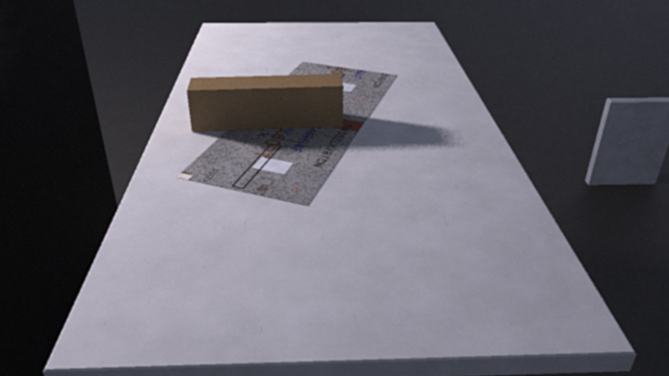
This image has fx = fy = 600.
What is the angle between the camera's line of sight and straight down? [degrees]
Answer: approximately 57 degrees
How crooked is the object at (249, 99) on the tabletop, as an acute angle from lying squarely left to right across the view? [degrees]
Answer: approximately 5 degrees
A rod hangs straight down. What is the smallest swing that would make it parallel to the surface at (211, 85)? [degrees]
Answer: approximately 89 degrees
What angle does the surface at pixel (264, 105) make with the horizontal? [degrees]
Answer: approximately 90 degrees
